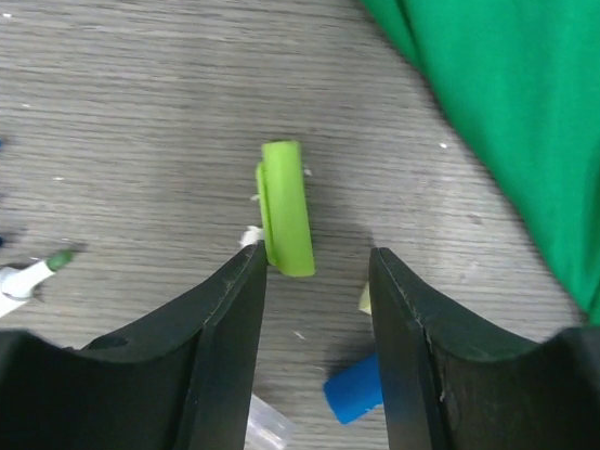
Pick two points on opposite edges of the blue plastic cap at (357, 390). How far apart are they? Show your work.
Actual size ~ 1.4 cm
Endpoints: (346, 369), (369, 410)
Size in pixels = sqrt((369 - 346)**2 + (410 - 369)**2) = 47 px
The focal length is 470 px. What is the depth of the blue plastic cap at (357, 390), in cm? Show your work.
Distance = focal length * actual size / size in pixels = 470 * 1.4 / 47 = 14.0 cm
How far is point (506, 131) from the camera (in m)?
0.138
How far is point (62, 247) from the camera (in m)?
0.147
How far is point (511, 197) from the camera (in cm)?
14.7
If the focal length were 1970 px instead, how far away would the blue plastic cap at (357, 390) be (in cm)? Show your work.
Distance = focal length * actual size / size in pixels = 1970 * 1.4 / 47 = 58.7 cm
